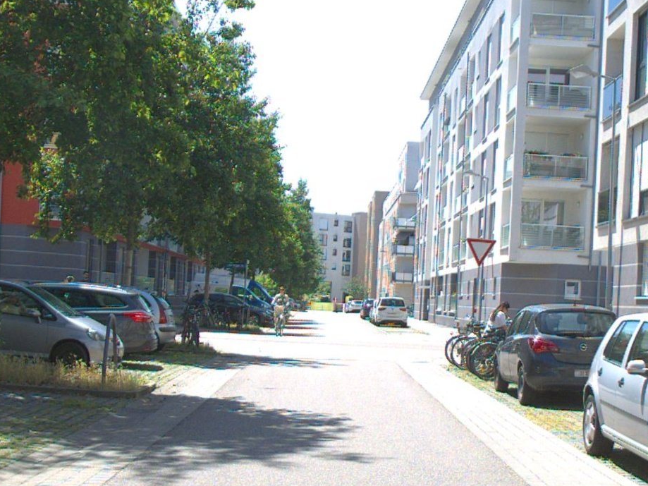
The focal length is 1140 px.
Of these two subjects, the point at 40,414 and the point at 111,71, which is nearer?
the point at 40,414

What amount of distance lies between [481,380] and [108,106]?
8.34 meters

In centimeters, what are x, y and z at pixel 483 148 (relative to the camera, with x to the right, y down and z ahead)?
(803, -452, 5744)

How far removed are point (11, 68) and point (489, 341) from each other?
1009 cm

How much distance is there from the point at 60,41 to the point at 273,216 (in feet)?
107

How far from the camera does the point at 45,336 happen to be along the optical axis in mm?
19208

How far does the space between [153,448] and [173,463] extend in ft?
3.76

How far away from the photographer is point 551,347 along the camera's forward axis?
16.6 meters

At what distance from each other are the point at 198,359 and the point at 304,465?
620 inches

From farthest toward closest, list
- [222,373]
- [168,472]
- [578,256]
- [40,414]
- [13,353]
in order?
[578,256]
[222,373]
[13,353]
[40,414]
[168,472]

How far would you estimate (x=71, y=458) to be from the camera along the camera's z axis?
10.4 meters

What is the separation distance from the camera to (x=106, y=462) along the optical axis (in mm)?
10159

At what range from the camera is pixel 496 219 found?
51363 mm

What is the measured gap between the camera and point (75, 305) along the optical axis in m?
20.8

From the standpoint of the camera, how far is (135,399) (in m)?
16.3

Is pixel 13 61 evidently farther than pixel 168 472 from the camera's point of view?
Yes

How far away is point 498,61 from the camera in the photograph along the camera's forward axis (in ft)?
177

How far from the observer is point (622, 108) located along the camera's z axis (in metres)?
29.9

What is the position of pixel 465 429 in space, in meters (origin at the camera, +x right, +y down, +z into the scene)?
(1.66, 2.08, 13.22)

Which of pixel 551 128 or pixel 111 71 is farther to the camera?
pixel 551 128

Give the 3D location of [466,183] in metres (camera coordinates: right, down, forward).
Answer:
(8.18, -3.23, 65.26)

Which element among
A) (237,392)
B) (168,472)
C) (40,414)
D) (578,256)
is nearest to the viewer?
(168,472)

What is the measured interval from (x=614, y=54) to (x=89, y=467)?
83.1 feet
